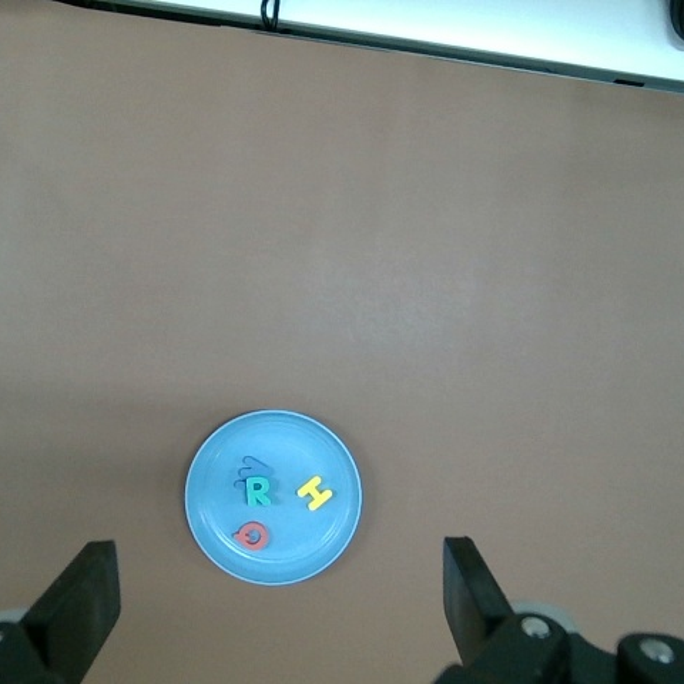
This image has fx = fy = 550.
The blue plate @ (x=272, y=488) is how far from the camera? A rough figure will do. 63 centimetres or so.
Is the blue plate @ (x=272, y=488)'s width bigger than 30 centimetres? nope
